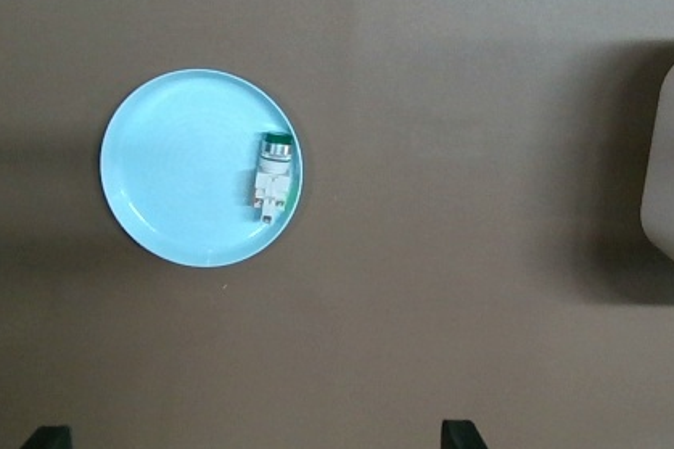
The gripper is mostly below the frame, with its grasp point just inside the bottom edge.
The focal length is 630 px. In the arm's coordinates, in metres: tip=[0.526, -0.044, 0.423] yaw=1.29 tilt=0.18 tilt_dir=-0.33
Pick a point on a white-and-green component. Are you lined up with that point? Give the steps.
White-and-green component: pixel (272, 176)
Going straight down, the gripper lands at: (291, 148)
Gap right in the picture ~ -0.016 m
Gap up in the picture ~ -0.022 m
Picture right, in the arm's axes = (cos(yaw), sin(yaw)) = (cos(1.29), sin(1.29)) = (0.277, 0.961)
Picture up, in the arm's axes = (-sin(yaw), cos(yaw)) = (-0.961, 0.277)
Move = gap right * picture right + gap up * picture up = -0.016 * (0.277, 0.961) + (-0.022) * (-0.961, 0.277) = (0.017, -0.021) m
Goal = tip + move = (0.526, -0.044) + (0.017, -0.021) = (0.543, -0.065) m
Length of the move = sqrt(0.017**2 + (-0.021)**2) = 0.027 m
Lined up (within 0.02 m)? 0.027 >= 0.02, so no
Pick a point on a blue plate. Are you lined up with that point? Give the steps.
Blue plate: pixel (166, 171)
Going straight down, the gripper lands at: (291, 148)
Gap right in the picture ~ -0.117 m
Gap up in the picture ~ -0.022 m
Picture right, in the arm's axes = (cos(yaw), sin(yaw)) = (cos(1.29), sin(1.29)) = (0.277, 0.961)
Picture up, in the arm's axes = (-sin(yaw), cos(yaw)) = (-0.961, 0.277)
Move = gap right * picture right + gap up * picture up = -0.117 * (0.277, 0.961) + (-0.022) * (-0.961, 0.277) = (-0.011, -0.119) m
Goal = tip + move = (0.526, -0.044) + (-0.011, -0.119) = (0.515, -0.163) m
Length of the move = sqrt((-0.011)**2 + (-0.119)**2) = 0.120 m
Lined up (within 0.02 m)? 0.120 >= 0.02, so no
